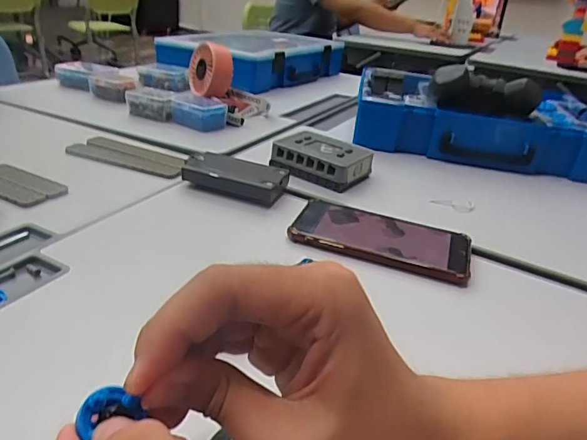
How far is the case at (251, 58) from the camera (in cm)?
105.0
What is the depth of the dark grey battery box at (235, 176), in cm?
51.7
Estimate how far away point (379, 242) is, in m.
0.439
